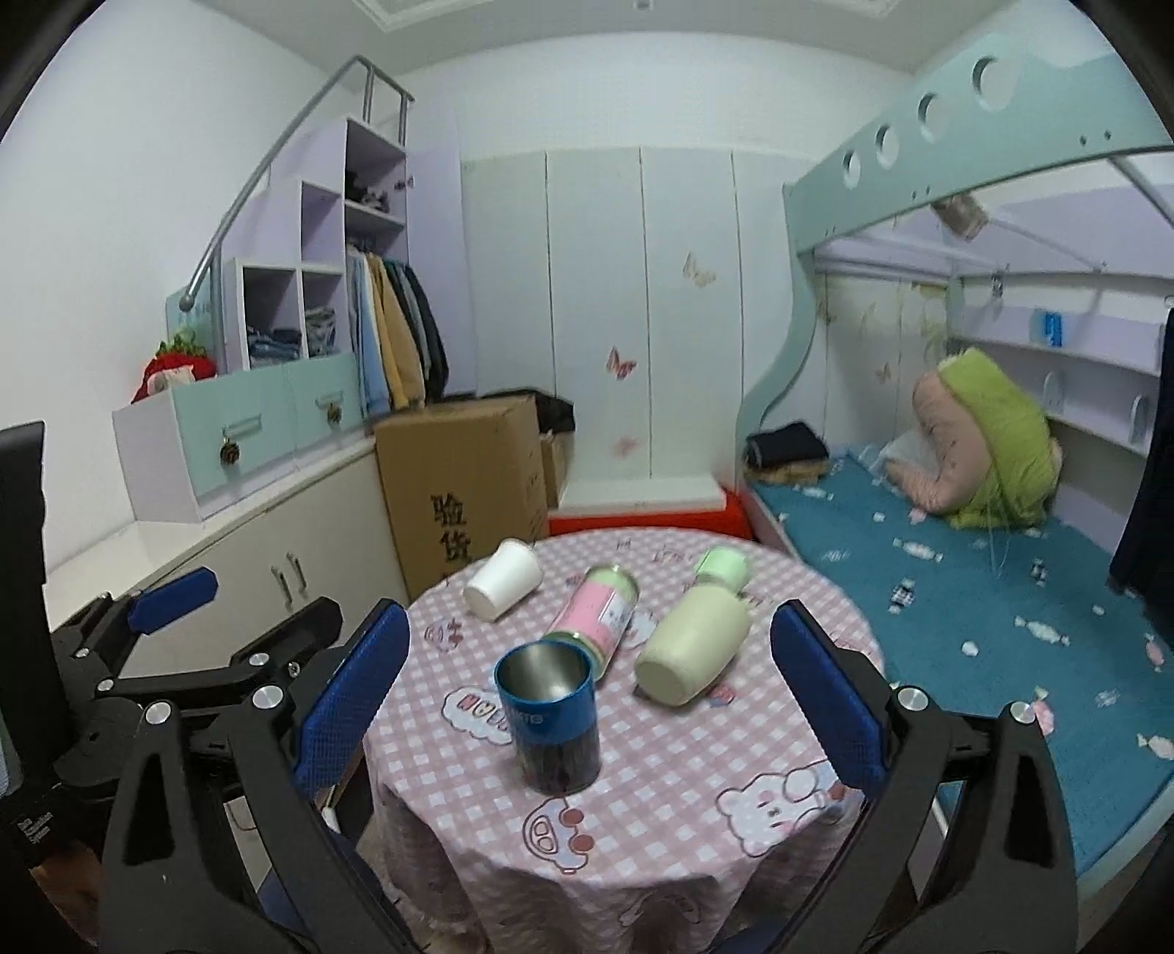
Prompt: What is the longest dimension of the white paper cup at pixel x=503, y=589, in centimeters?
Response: 10.8

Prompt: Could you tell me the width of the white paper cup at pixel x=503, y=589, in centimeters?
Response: 6.6

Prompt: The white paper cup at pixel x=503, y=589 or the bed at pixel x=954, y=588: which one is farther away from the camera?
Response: bed

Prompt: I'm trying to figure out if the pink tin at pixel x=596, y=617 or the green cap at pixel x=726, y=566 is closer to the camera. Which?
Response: pink tin

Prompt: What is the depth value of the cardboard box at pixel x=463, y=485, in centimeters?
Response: 124.8

